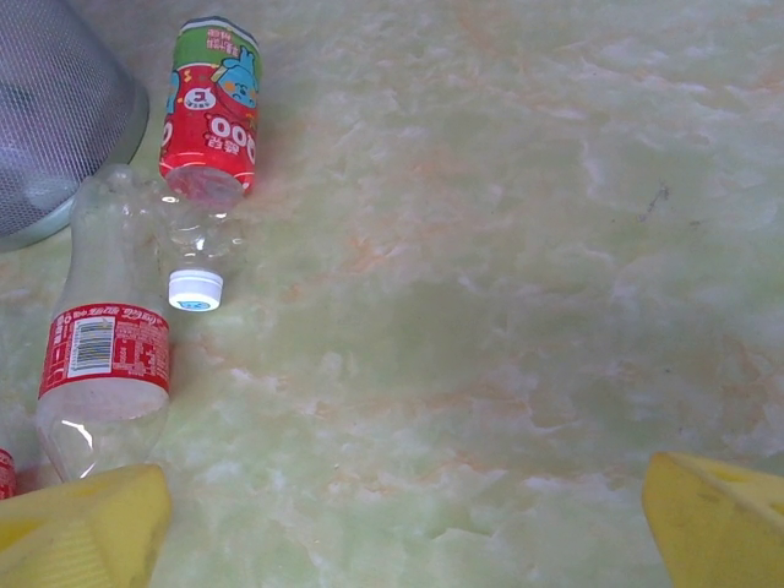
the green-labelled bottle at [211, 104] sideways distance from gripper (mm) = left by 122
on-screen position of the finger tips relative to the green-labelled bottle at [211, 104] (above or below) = below
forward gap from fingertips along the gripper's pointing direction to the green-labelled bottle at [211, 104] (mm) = 264
